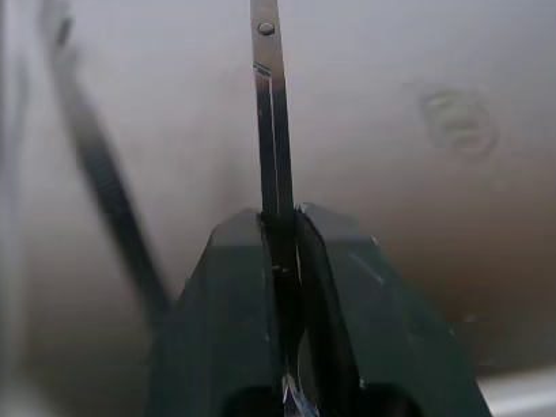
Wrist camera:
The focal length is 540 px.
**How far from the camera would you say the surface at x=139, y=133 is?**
It's 15.1 centimetres away.

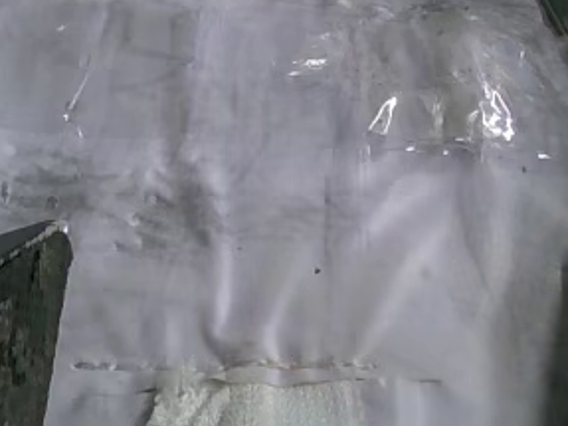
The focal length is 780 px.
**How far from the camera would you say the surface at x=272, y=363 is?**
It's 10.0 centimetres away.

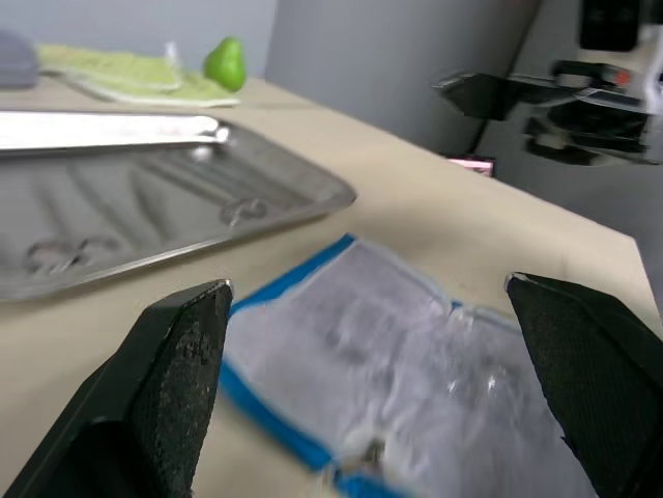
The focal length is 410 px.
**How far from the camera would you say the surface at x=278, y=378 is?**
It's 18.0 centimetres away.

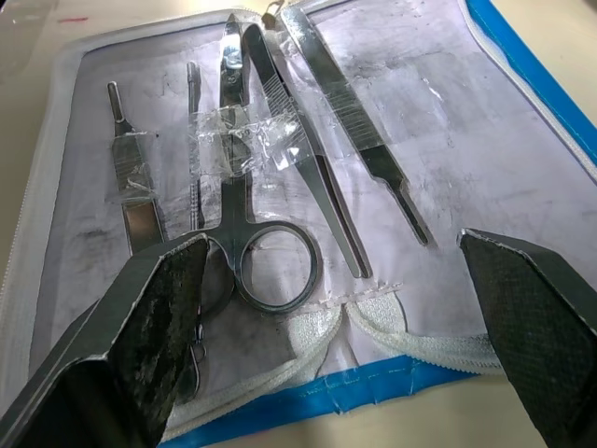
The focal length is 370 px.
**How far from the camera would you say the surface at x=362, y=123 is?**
It's 12.0 centimetres away.

